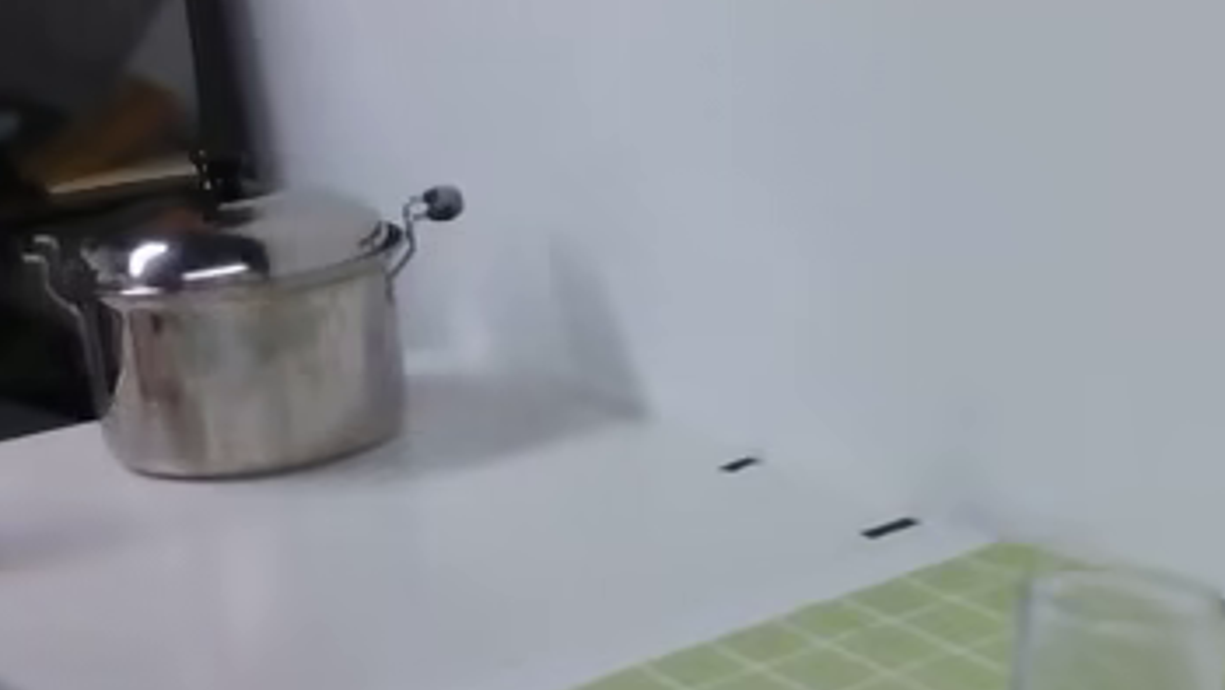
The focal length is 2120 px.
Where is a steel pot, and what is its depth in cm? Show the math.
Position in the image: (236, 327)
Edges: (244, 204), (293, 466)
Size in the image = sqrt((293 - 244)**2 + (466 - 204)**2) = 267 px
Actual size ~ 17.8 cm
Distance from the camera = focal length * actual size / size in the image = 2120 * 17.8 / 267 = 141.3 cm
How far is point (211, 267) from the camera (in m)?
1.35
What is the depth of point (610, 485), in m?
1.29
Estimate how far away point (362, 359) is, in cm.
140.4
